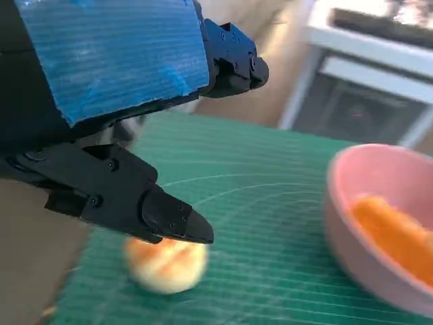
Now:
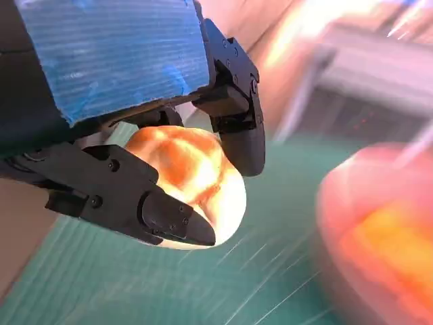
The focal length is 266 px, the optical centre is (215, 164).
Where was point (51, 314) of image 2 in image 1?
[111, 273]
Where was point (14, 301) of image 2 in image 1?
[81, 264]
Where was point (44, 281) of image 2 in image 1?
[101, 249]
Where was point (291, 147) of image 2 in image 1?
[296, 137]
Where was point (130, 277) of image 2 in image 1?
hidden
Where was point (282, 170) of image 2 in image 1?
[288, 158]
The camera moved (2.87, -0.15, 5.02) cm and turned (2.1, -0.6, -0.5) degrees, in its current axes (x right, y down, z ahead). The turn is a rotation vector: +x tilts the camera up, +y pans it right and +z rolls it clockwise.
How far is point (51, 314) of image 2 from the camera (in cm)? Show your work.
In image 1: (111, 273)
Lens distortion: small
Corrected for the turn = (111, 273) rotated by (-2.1, 0.6, 0.5) degrees = (112, 283)
Parallax in x = 112 − 51 = 61 px
Pixels from centre = 112 − 215 = -103 px
Depth = (focal length × move right − pixels from centre × move ahead) ÷ parallax = (266 × 2.87 − (-103) × 5.02) ÷ 61 = (763.42 − (-517.06)) ÷ 61 = 1280.48 ÷ 61 = 21.0 cm
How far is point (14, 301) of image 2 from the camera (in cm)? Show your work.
In image 1: (81, 264)
Lens distortion: small
Corrected for the turn = (81, 264) rotated by (-2.1, 0.6, 0.5) degrees = (82, 274)
Parallax in x = 82 − 14 = 68 px
Pixels from centre = 82 − 215 = -133 px
Depth = (focal length × move right − pixels from centre × move ahead) ÷ parallax = (266 × 2.87 − (-133) × 5.02) ÷ 68 = (763.42 − (-667.66)) ÷ 68 = 1431.08 ÷ 68 = 21.0 cm
